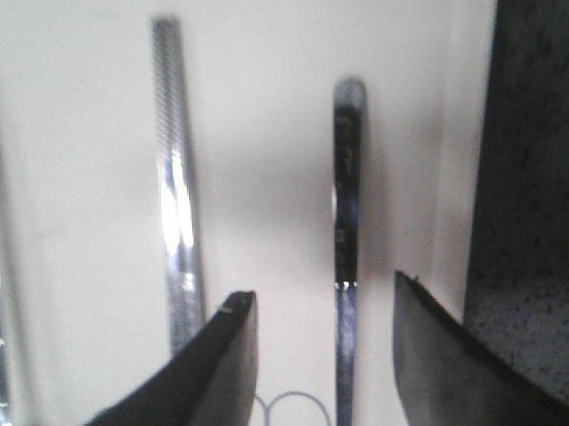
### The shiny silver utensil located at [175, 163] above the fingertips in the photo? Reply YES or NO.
YES

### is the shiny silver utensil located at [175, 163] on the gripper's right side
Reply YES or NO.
NO

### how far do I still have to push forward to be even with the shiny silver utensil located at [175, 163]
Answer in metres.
0.054 metres

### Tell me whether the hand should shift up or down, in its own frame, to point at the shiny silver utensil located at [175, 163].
up

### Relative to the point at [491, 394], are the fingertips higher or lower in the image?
higher

